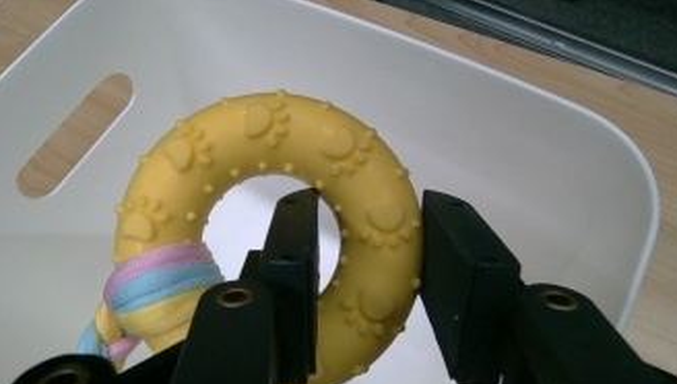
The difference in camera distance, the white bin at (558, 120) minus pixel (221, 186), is 6.7 cm.
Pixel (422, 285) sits 9.7 cm from the camera.
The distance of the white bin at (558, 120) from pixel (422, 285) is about 10.2 cm.
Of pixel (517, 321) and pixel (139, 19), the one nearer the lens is pixel (517, 321).
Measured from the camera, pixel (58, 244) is 25.5 cm away.
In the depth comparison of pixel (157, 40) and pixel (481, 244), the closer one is pixel (481, 244).
